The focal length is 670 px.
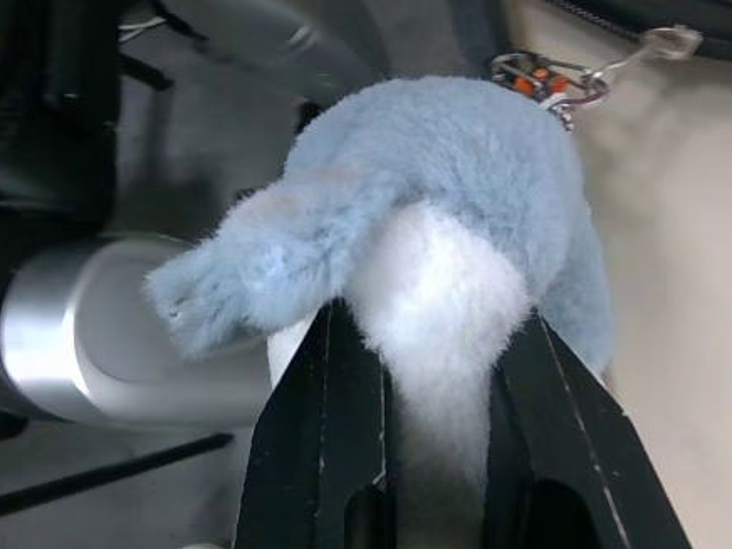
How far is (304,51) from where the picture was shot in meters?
0.460

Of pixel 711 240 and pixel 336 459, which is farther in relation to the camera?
pixel 711 240

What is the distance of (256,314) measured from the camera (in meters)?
0.070

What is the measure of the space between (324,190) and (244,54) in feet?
1.381

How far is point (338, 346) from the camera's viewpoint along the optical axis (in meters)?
0.072

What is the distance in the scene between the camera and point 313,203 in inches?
2.84

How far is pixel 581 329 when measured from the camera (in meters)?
0.091

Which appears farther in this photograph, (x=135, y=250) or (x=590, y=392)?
(x=135, y=250)

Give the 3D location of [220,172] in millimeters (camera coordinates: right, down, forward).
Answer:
(-212, -150, 951)

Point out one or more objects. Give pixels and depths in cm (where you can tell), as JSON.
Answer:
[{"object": "fluffy blue-and-white pompom", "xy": [444, 230], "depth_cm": 7.4}, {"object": "small metal clasp", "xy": [569, 79]}]

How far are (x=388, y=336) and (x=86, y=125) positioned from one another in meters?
0.274

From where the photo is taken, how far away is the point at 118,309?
0.293 m

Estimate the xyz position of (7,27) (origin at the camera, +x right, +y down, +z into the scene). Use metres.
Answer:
(-0.149, -0.102, 0.260)

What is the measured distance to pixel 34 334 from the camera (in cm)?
28.4

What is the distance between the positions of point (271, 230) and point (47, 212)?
267mm

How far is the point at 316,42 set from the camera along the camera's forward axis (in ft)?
1.473

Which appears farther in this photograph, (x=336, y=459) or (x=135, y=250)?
(x=135, y=250)

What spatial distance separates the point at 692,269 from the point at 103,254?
240 millimetres
